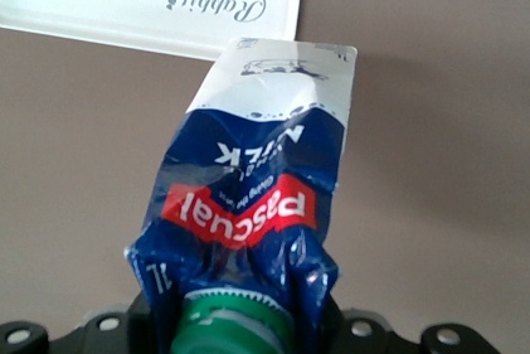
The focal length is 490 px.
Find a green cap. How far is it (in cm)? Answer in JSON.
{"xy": [234, 342], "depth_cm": 11.4}
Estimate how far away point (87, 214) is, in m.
0.535
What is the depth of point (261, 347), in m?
0.116
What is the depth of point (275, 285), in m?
0.125
